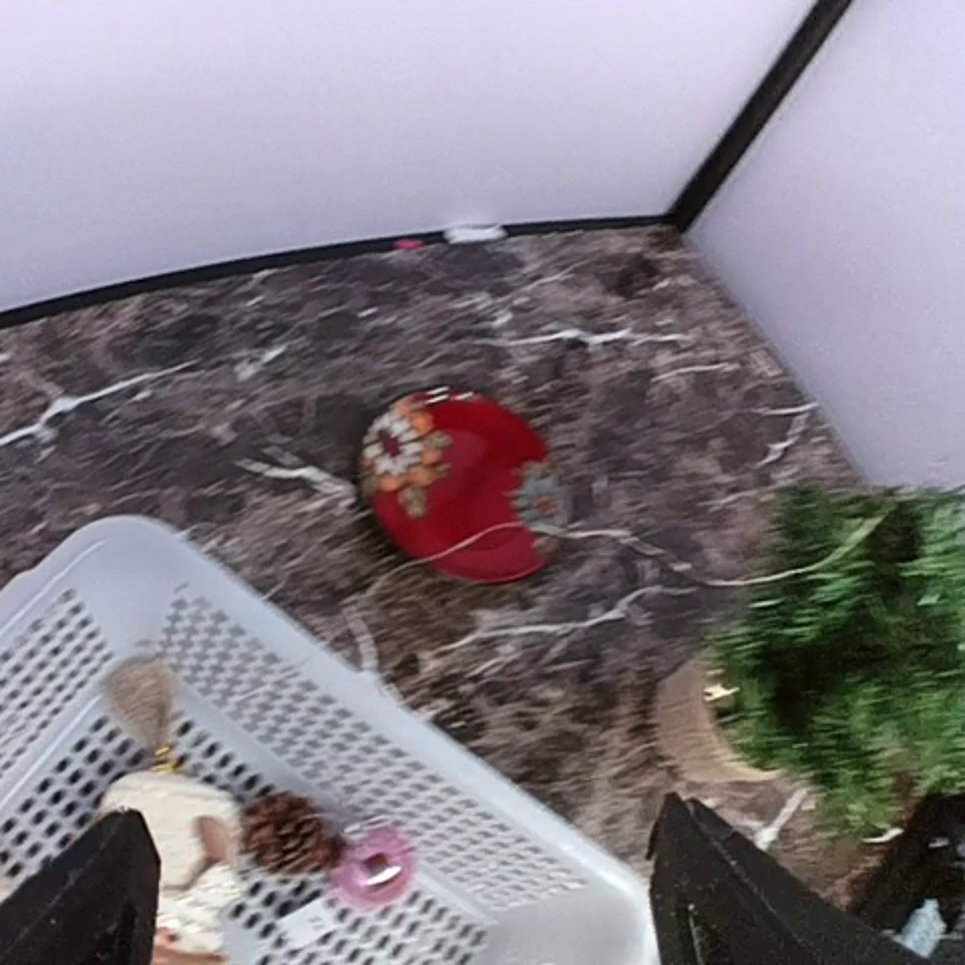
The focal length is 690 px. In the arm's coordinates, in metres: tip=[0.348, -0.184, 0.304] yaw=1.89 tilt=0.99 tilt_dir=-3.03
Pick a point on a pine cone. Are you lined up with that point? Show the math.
Pine cone: pixel (288, 839)
Where the gripper would land if it went straight down: (251, 855)
Gap right in the picture ≈ 0.017 m
Gap up in the picture ≈ 0.010 m
Picture right, in the arm's axes = (cos(yaw), sin(yaw)) = (cos(1.89), sin(1.89)) = (-0.314, 0.949)
Picture up, in the arm's axes = (-sin(yaw), cos(yaw)) = (-0.949, -0.314)
Move = gap right × picture right + gap up × picture up = 0.017 × (-0.314, 0.949) + 0.010 × (-0.949, -0.314) = (-0.015, 0.013) m
New position = tip + move = (0.348, -0.184) + (-0.015, 0.013) = (0.333, -0.171) m
Distance to move = √((-0.015)² + 0.013²) = 0.01985 m
Lined up (within 0.02 m)? 0.01985 < 0.02, so yes
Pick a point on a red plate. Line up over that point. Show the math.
Red plate: pixel (457, 477)
Where the gripper would land if it went straight down: (251, 855)
Gap right in the picture ≈ 0.133 m
Gap up in the picture ≈ 0.259 m
Picture right, in the arm's axes = (cos(yaw), sin(yaw)) = (cos(1.89), sin(1.89)) = (-0.314, 0.949)
Picture up, in the arm's axes = (-sin(yaw), cos(yaw)) = (-0.949, -0.314)
Move = gap right × picture right + gap up × picture up = 0.133 × (-0.314, 0.949) + 0.259 × (-0.949, -0.314) = (-0.288, 0.045) m
New position = tip + move = (0.348, -0.184) + (-0.288, 0.045) = (0.060, -0.139) m
Distance to move = √((-0.288)² + 0.045²) = 0.291 m
Lined up before the move (within 0.02 m)? 0.291 ≥ 0.02, so no
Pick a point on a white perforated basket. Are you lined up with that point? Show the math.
White perforated basket: pixel (1, 748)
Where the gripper would land if it went straight down: (251, 855)
Gap right in the picture ≈ -0.132 m
Gap up in the picture ≈ 0.040 m
Picture right, in the arm's axes = (cos(yaw), sin(yaw)) = (cos(1.89), sin(1.89)) = (-0.314, 0.949)
Picture up, in the arm's axes = (-sin(yaw), cos(yaw)) = (-0.949, -0.314)
Move = gap right × picture right + gap up × picture up = -0.132 × (-0.314, 0.949) + 0.040 × (-0.949, -0.314) = (0.003, -0.138) m
New position = tip + move = (0.348, -0.184) + (0.003, -0.138) = (0.351, -0.322) m
Distance to move = √(0.003² + (-0.138)²) = 0.138 m
Lined up (within 0.02 m)? 0.138 ≥ 0.02, so no
